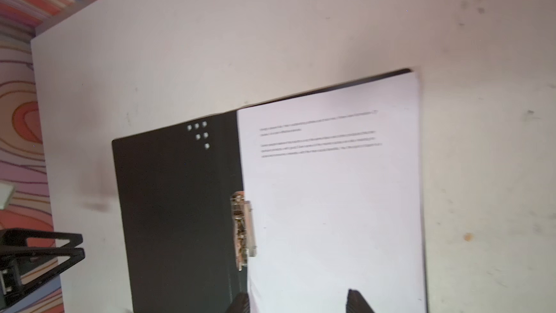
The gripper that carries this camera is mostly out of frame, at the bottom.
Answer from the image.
Q: What forward advance puts the fingertips level with the files at pixel (332,205)?
A: The files at pixel (332,205): 151 millimetres.
Q: What forward advance puts the fingertips level with the metal spine clip at pixel (242,228)?
A: The metal spine clip at pixel (242,228): 179 millimetres.
Q: Give me the side offset to the metal spine clip at pixel (242,228), measured from the fingertips.
A: 72 millimetres to the left or so.
